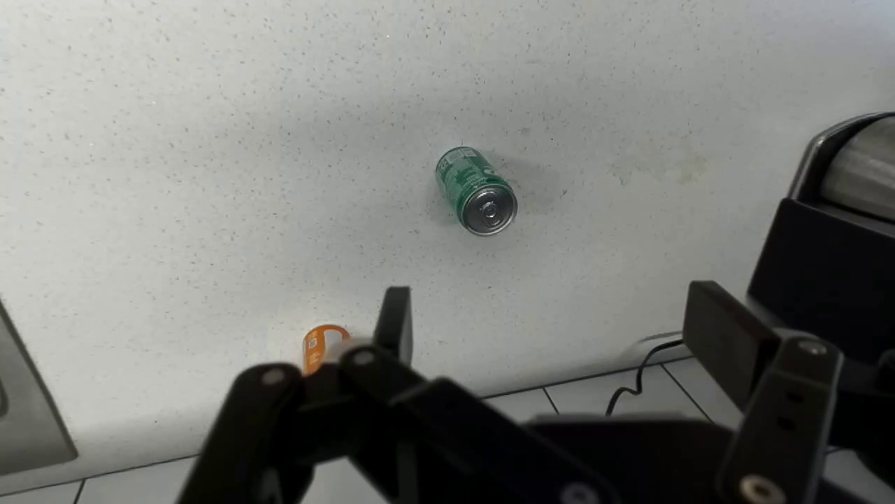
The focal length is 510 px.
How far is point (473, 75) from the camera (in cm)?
50.8
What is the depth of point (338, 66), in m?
0.470
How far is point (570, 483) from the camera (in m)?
0.070
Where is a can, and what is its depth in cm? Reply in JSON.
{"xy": [475, 189], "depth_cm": 45.7}
